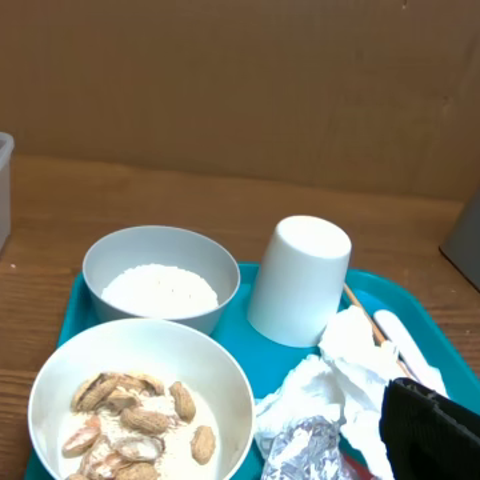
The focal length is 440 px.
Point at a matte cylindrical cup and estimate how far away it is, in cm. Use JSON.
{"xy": [292, 308], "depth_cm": 32.5}
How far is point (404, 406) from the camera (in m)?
0.09
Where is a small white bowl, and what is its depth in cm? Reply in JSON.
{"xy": [156, 347], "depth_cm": 28.2}
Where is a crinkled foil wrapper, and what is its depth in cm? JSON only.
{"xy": [304, 458], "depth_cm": 23.1}
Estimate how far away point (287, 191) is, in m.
0.59
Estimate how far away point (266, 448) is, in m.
0.25
